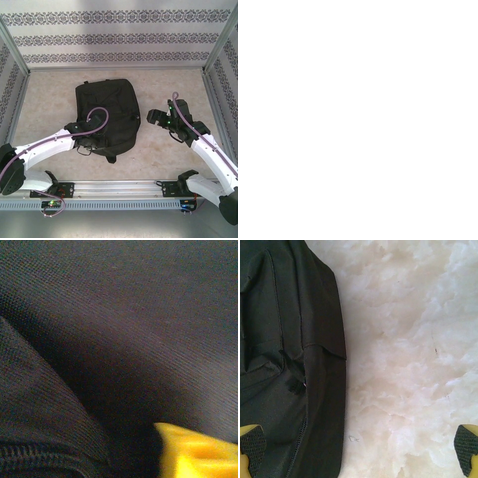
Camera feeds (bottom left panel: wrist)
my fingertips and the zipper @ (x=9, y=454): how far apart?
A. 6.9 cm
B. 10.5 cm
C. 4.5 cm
C
